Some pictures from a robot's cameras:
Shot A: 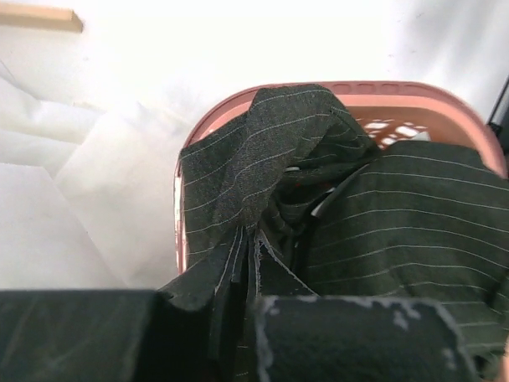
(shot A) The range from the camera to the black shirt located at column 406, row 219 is 0.204 m.
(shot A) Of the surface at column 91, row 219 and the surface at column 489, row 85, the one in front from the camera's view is the surface at column 91, row 219.
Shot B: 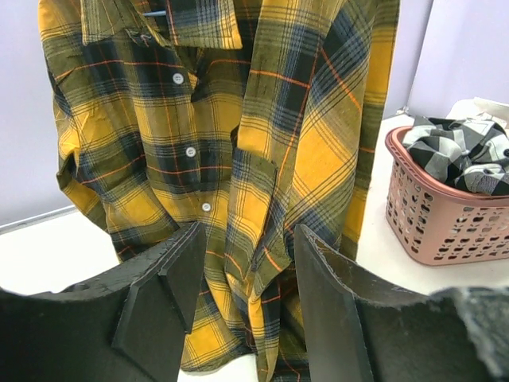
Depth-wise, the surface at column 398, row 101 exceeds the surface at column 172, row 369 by 0.874 m.
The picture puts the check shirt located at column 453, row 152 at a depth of 0.411 m.
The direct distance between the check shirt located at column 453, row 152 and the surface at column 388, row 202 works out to 0.176 m.
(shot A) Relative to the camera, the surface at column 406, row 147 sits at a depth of 0.210 m.
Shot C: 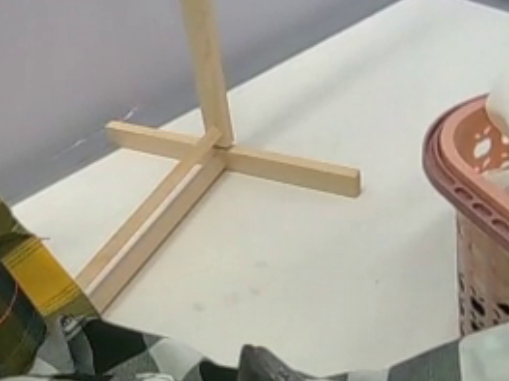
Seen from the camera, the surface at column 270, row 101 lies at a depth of 0.833 m.
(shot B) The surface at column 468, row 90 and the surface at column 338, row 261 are 0.919 m apart.
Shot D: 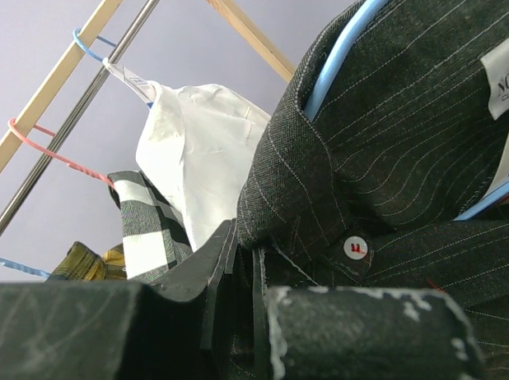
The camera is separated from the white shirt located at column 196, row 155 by 0.322 m.
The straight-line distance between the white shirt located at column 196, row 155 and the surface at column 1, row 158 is 0.176 m.
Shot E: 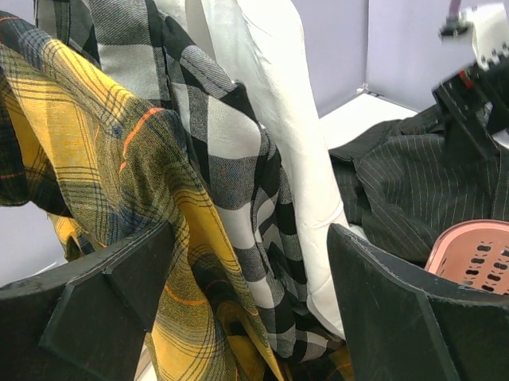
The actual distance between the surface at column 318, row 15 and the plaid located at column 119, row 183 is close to 0.776 m.
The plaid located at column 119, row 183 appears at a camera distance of 0.140 m.
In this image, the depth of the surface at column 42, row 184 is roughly 0.245 m.
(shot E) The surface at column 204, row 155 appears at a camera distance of 0.202 m.
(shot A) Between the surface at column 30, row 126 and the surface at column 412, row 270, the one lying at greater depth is the surface at column 30, row 126.
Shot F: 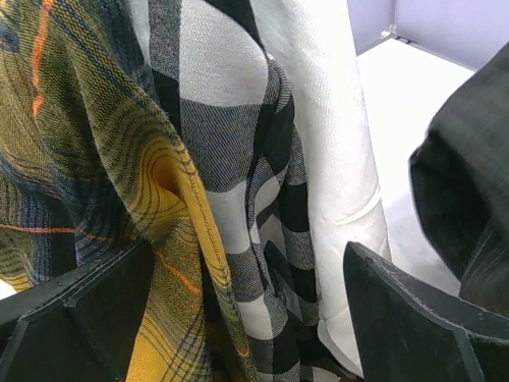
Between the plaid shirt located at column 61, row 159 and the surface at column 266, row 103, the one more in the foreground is the plaid shirt located at column 61, row 159.
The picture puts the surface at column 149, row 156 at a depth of 0.116 m.
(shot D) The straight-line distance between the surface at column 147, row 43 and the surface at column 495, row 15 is 0.547 m.
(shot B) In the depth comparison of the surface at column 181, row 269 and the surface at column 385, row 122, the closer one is the surface at column 181, row 269.
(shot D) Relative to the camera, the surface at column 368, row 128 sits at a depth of 0.120 m.
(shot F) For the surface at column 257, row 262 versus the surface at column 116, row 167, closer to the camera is the surface at column 116, row 167.
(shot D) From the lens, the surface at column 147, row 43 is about 0.544 m away.
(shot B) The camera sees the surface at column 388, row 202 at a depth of 0.571 m.
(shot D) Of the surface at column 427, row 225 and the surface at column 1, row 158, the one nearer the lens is the surface at column 427, row 225.
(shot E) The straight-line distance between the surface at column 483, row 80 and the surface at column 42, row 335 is 0.413 m.
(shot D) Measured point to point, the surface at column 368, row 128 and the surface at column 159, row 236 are 0.224 m apart.
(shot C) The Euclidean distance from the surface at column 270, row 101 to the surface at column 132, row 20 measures 0.168 m.
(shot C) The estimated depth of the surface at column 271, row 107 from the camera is 0.823 m.
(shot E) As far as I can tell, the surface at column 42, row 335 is 0.062 m from the camera.
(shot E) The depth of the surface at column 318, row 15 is 0.751 m.
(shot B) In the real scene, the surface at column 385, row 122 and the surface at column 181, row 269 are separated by 0.938 m, point to point.
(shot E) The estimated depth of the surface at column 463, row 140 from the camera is 0.356 m.
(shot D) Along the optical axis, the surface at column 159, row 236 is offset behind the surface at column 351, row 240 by 0.147 m.
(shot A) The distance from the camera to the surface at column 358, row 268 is 0.208 m.
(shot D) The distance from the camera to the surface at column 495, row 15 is 0.102 m.
